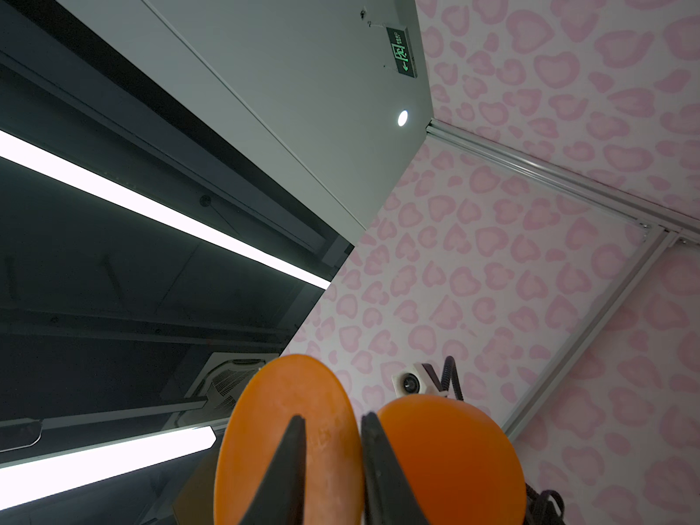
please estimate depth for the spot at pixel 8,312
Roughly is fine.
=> 161 centimetres
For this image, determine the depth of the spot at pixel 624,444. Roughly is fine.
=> 58 centimetres
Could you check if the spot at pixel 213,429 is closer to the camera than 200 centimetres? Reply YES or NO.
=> YES
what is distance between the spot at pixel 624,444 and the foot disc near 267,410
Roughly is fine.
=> 76 centimetres
